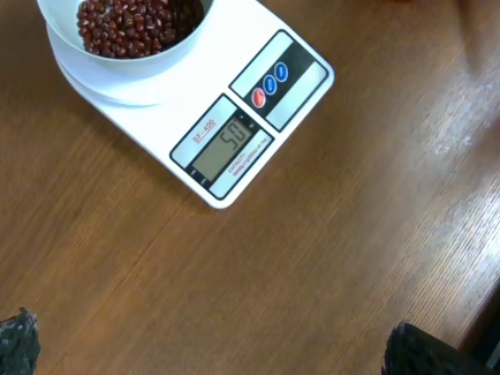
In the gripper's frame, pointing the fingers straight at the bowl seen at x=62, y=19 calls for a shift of 4.2 inches to the left and 3.0 inches up.
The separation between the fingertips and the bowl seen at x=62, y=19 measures 10.0 inches.
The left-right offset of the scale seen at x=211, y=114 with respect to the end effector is 0.2 inches to the left.
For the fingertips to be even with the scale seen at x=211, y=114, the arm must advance 9.0 inches.
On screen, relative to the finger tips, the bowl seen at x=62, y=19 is higher.
